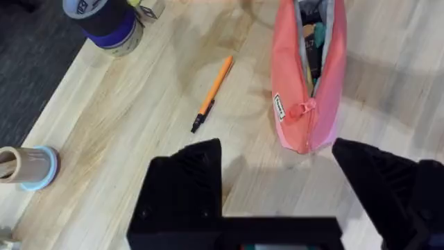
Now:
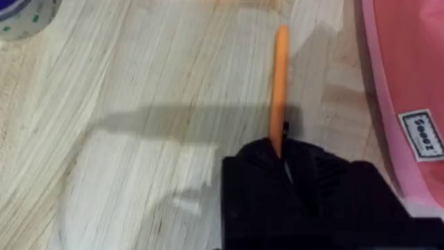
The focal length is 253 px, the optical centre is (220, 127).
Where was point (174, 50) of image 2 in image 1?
[182, 64]
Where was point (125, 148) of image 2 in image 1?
[151, 106]
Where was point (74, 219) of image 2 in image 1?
[124, 135]
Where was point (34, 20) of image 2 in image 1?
[127, 49]
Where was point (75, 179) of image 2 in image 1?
[128, 117]
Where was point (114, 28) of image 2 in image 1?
[158, 53]
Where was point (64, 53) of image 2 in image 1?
[136, 63]
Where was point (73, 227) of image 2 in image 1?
[123, 138]
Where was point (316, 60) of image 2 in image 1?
[248, 72]
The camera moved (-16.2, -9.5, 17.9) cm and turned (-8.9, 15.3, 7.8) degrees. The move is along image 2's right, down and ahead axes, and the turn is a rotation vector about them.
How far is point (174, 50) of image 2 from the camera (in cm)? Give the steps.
Match in image 1: (182, 64)
Lens distortion: small
Corrected for the turn = (182, 64) rotated by (8.9, -15.3, -7.8) degrees = (91, 24)
Disparity in x = 91 - 174 = -83 px
Pixels from centre = 91 - 220 = -129 px
Depth = (focal length * move right - pixels from centre * move ahead) / disparity = (253 * (-16.2) - (-129) * 17.9) / (-83) = (-4098.6 - (-2309.1)) / (-83) = -1789.5 / (-83) = 21.6 cm
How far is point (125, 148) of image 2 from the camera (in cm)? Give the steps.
Match in image 1: (151, 106)
Lens distortion: small
Corrected for the turn = (151, 106) rotated by (8.9, -15.3, -7.8) degrees = (62, 77)
Disparity in y = 77 - 148 = -71 px
Pixels from centre = 77 - 127 = -50 px
Depth = (focal length * move down - pixels from centre * move ahead) / disparity = (253 * (-9.5) - (-50) * 17.9) / (-71) = (-2403.5 - (-895)) / (-71) = -1508.5 / (-71) = 21.2 cm
